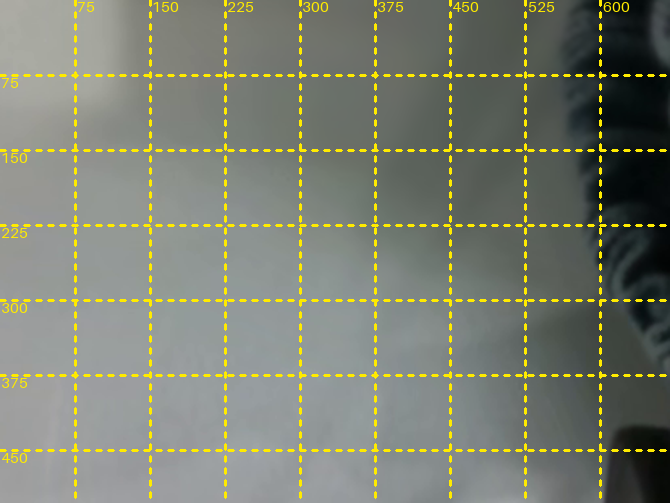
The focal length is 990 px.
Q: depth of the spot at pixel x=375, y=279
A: roughly 5.8 inches
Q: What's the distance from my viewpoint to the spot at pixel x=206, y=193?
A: roughly 5.5 inches
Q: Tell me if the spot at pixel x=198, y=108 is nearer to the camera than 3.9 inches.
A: no
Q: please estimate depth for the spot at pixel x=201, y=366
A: roughly 5.9 inches
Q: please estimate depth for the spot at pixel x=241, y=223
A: roughly 5.6 inches
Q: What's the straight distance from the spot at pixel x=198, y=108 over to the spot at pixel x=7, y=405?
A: roughly 2.0 inches
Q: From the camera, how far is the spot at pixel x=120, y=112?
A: roughly 5.2 inches
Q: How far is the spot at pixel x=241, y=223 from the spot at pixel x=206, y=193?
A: roughly 0.3 inches
